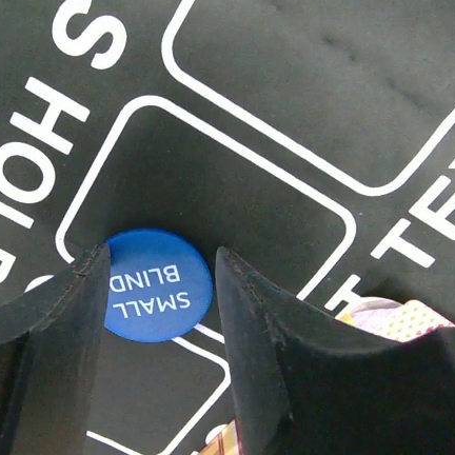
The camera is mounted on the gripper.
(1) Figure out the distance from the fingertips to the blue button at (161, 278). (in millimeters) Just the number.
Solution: 9
